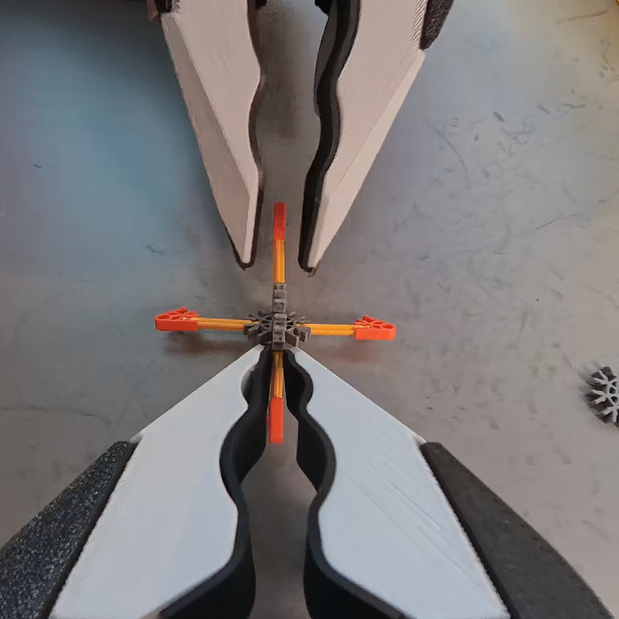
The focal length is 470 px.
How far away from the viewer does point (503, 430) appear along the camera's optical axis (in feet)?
0.54

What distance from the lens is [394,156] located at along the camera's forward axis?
0.21 m

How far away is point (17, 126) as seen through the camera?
0.19 m

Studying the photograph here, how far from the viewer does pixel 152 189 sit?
18.8 centimetres

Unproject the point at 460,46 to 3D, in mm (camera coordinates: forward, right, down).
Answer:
(243, 66, -113)

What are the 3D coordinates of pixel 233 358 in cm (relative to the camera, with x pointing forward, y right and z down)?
(16.3, -2.7, 1.9)

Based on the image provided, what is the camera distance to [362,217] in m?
0.20

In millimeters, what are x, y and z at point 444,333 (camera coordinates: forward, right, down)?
(178, 49, 11)

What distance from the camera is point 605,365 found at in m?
0.18

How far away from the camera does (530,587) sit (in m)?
0.06

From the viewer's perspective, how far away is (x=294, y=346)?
153 millimetres

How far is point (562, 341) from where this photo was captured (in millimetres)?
183
